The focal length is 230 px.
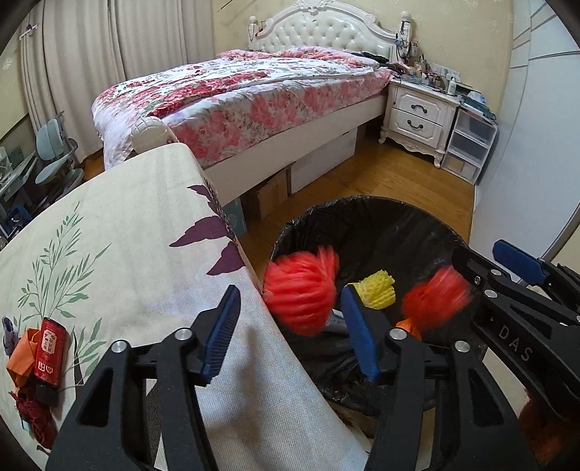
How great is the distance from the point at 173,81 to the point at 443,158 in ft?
6.14

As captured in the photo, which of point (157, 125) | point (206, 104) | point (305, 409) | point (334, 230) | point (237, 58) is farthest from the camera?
point (237, 58)

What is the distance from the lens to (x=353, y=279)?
338mm

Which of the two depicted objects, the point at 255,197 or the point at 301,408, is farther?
the point at 255,197

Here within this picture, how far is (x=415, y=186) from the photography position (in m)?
1.28

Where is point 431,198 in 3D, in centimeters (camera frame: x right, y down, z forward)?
(86.5, -22.3, 120.4)

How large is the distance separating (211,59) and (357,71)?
2.45 metres

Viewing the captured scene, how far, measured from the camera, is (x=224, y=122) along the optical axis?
0.61 meters

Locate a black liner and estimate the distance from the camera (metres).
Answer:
[369, 216], 0.315 metres

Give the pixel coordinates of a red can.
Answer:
(50, 351)

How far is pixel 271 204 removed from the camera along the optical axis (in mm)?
1079

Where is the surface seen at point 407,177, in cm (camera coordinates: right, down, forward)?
(78.0, -38.2, 134.6)

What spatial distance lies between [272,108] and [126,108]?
0.53 metres

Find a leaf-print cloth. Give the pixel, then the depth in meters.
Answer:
(124, 234), 0.175 meters

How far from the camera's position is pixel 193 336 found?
0.240 ft

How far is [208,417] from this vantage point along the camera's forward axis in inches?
3.51

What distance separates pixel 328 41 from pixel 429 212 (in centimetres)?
183.5

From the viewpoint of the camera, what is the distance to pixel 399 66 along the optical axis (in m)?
1.29

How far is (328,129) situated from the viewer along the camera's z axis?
1064mm

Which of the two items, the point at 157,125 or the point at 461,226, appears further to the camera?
the point at 461,226
